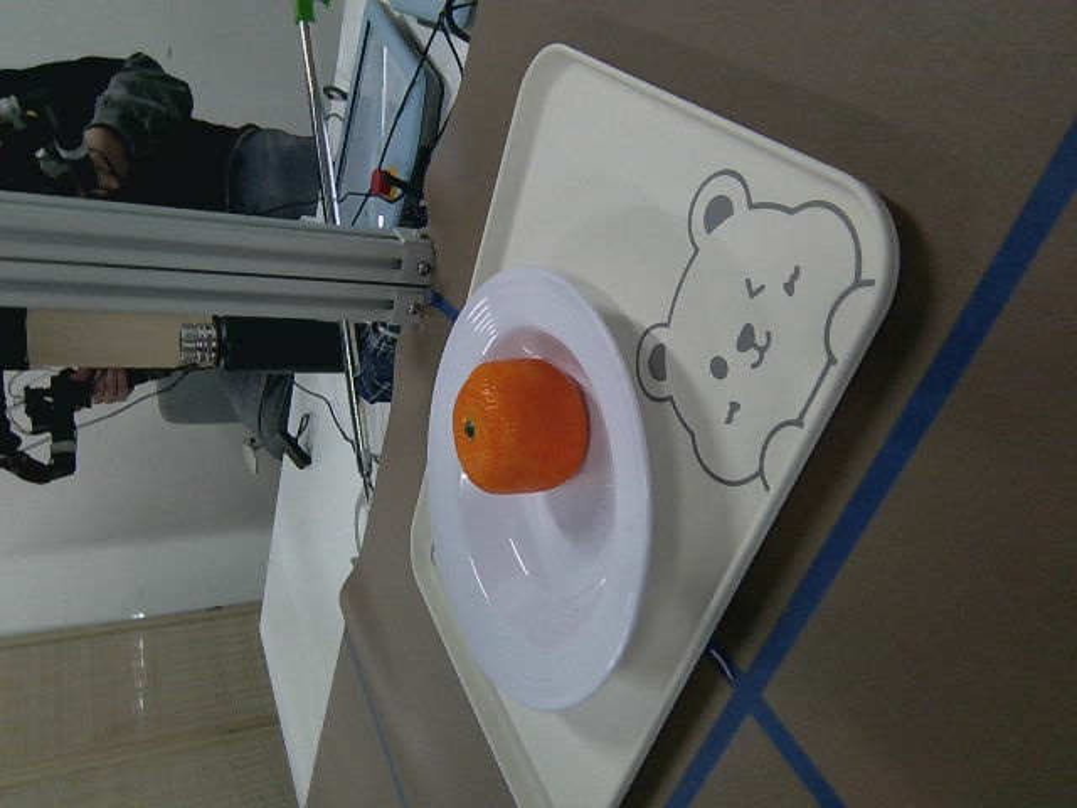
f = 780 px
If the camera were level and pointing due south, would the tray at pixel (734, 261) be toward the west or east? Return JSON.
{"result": "west"}

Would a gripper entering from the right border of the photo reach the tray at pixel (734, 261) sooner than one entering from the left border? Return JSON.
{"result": "yes"}

